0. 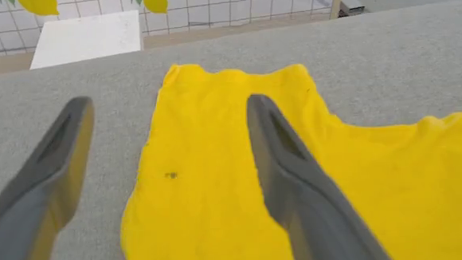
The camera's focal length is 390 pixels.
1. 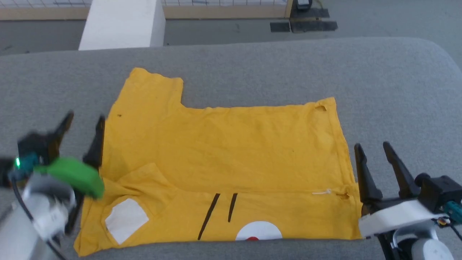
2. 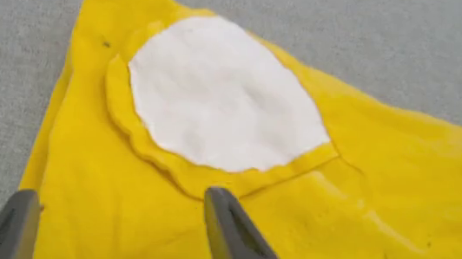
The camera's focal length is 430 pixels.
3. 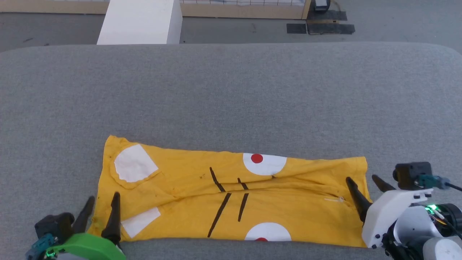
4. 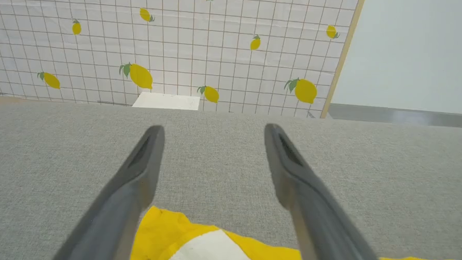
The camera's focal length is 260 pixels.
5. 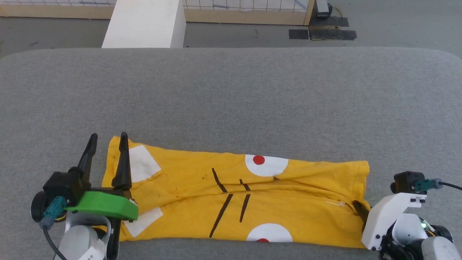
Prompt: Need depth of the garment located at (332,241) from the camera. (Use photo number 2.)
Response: 0.141 m

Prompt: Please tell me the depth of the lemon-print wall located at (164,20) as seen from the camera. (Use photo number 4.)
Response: 0.764 m

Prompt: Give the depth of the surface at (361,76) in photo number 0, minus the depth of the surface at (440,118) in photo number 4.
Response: -0.894 m

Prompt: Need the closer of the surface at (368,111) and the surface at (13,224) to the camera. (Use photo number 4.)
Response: the surface at (13,224)

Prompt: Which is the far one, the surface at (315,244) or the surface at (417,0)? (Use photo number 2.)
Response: the surface at (417,0)

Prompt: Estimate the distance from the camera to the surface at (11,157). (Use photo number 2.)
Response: 0.132 m

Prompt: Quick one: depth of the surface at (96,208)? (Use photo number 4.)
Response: 0.066 m

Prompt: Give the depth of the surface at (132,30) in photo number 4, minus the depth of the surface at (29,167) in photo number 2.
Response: 0.643 m

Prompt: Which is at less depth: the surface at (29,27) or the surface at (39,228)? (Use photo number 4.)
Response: the surface at (39,228)

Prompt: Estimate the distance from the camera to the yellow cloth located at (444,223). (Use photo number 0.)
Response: 0.235 m

